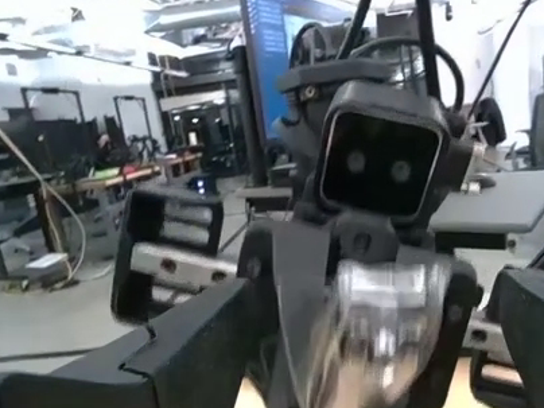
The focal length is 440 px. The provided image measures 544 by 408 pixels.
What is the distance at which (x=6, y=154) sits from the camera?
423.0 cm

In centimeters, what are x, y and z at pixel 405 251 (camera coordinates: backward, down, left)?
(-15.5, 1.7, -4.9)

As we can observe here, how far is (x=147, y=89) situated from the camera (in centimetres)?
583.4

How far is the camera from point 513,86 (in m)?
4.684

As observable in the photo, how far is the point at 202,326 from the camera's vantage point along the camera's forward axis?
77 mm

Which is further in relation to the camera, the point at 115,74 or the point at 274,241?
the point at 115,74

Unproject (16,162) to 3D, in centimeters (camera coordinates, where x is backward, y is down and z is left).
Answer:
(-428.1, -37.5, 227.3)

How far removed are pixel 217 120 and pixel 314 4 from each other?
4838mm

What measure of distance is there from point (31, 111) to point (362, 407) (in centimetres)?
584.2

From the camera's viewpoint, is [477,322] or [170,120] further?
[170,120]

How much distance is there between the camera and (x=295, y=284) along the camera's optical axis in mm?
132

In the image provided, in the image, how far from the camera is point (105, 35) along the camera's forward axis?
5.635 m

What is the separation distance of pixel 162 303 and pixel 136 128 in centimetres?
583.8

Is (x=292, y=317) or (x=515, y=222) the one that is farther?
(x=515, y=222)

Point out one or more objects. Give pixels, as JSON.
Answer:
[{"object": "tube", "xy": [379, 318]}]

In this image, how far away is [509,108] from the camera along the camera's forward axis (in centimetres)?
466.9

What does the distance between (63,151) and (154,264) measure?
196.24 inches

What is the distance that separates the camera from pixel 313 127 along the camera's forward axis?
226mm
